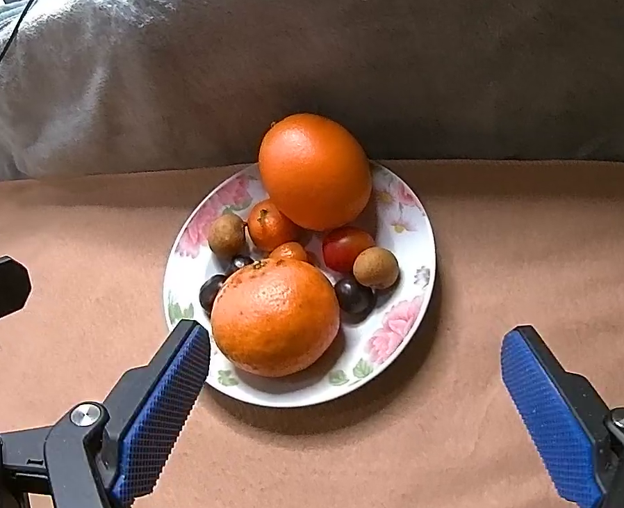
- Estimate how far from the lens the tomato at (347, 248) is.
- 26.5 cm
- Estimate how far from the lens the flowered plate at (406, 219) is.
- 26.4 cm
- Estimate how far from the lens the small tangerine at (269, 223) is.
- 28.3 cm
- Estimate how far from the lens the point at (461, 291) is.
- 25.4 cm
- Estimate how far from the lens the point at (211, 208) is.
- 31.1 cm
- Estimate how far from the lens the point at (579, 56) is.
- 18.6 cm
